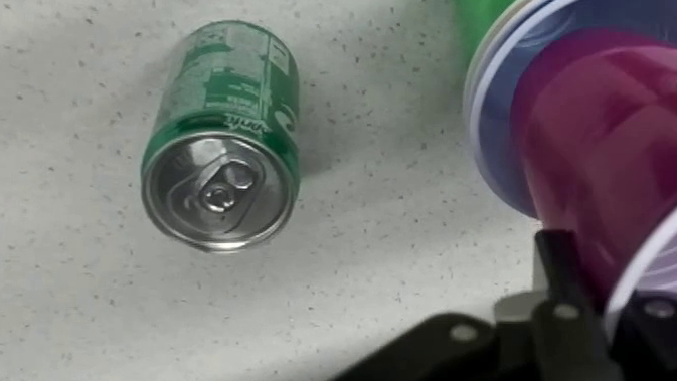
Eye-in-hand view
Input: What depth would a depth sensor at the camera report for the small green can? In centimeters, please. Format: JSON
Output: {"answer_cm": 26.5}
Input: The small green can — how wide is it in reality? In centimeters, please. Format: JSON
Output: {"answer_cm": 5.1}
